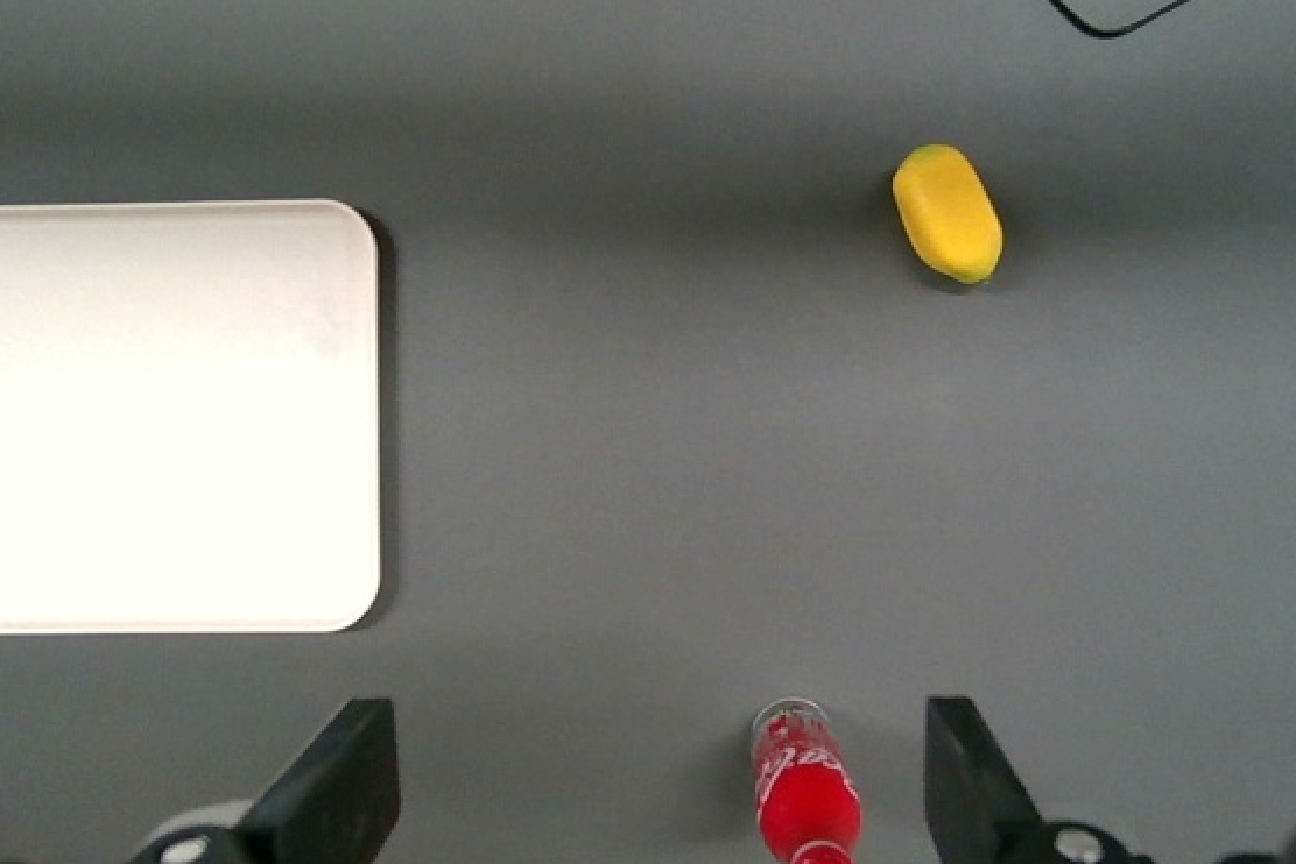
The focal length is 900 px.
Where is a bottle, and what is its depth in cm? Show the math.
Position in the image: (805, 813)
Edge pixels: (760, 833), (857, 794)
Apparent span = √((857 − 760)² + (833 − 794)²) = 105 px
True span ≈ 5.0 cm
Depth = focal length × true span ÷ apparent span = 900 × 5.0 ÷ 105 = 42.9 cm
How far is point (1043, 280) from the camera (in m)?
0.559
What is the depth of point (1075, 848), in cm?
9.2
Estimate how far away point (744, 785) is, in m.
0.554
